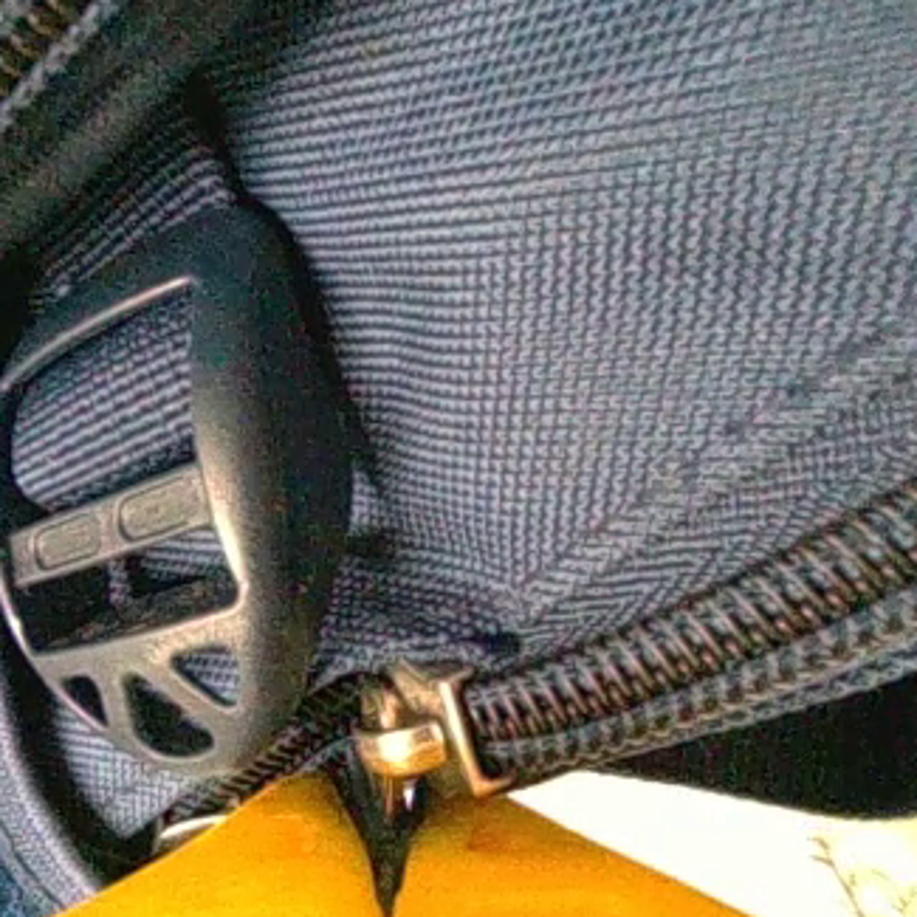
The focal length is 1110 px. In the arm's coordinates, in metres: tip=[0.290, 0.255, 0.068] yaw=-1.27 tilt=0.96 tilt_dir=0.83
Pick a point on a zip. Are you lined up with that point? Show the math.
Zip: at (478, 735)
Going straight down, the gripper lands at: (641, 830)
Gap right in the picture ≈ 0.016 m, ignoring height (the point only appears left of the landing spot because of the viewpoint)
Gap up in the picture ≈ 0.008 m
Picture right, in the arm's axes = (cos(yaw), sin(yaw)) = (cos(-1.27), sin(-1.27)) = (0.296, -0.955)
Picture up, in the arm's axes = (-sin(yaw), cos(yaw)) = (0.955, 0.296)
Move = gap right × picture right + gap up × picture up = 0.016 × (0.296, -0.955) + 0.008 × (0.955, 0.296) = (0.012, -0.013) m
Goal = tip + move = (0.290, 0.255) + (0.012, -0.013) = (0.302, 0.242) m
Distance to move = √(0.012² + (-0.013)²) = 0.018 m
Lined up (within 0.02 m)? 0.018 < 0.02, so yes
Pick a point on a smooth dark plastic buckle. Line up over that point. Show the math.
Smooth dark plastic buckle: at (145, 664)
Going straight down, the gripper lands at: (641, 830)
Gap right in the picture ≈ -0.006 m
Gap up in the picture ≈ 0.013 m
Picture right, in the arm's axes = (cos(yaw), sin(yaw)) = (cos(-1.27), sin(-1.27)) = (0.296, -0.955)
Picture up, in the arm's axes = (-sin(yaw), cos(yaw)) = (0.955, 0.296)
Move = gap right × picture right + gap up × picture up = -0.006 × (0.296, -0.955) + 0.013 × (0.955, 0.296) = (0.011, 0.010) m
Goal = tip + move = (0.290, 0.255) + (0.011, 0.010) = (0.301, 0.265) m
Distance to move = √(0.011² + 0.010²) = 0.015 m
Lined up already (within 0.02 m)? 0.015 < 0.02, so yes
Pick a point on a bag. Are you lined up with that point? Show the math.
Bag: at (181, 275)
Going straight down, the gripper lands at: (641, 830)
Gap right in the picture ≈ 0.004 m
Gap up in the picture ≈ 0.041 m
Picture right, in the arm's axes = (cos(yaw), sin(yaw)) = (cos(-1.27), sin(-1.27)) = (0.296, -0.955)
Picture up, in the arm's axes = (-sin(yaw), cos(yaw)) = (0.955, 0.296)
Move = gap right × picture right + gap up × picture up = 0.004 × (0.296, -0.955) + 0.041 × (0.955, 0.296) = (0.040, 0.008) m
Goal = tip + move = (0.290, 0.255) + (0.040, 0.008) = (0.330, 0.263) m
Distance to move = √(0.040² + 0.008²) = 0.041 m
Lined up (within 0.02 m)? 0.041 ≥ 0.02, so no
